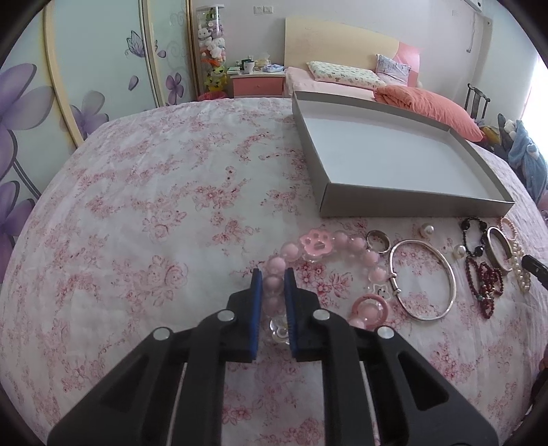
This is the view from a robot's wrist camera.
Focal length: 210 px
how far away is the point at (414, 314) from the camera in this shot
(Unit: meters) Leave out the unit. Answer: 0.111
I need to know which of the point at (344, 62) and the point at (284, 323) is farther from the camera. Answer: point at (344, 62)
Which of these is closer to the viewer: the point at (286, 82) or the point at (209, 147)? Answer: point at (209, 147)
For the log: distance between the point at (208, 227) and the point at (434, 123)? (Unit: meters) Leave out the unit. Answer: 0.417
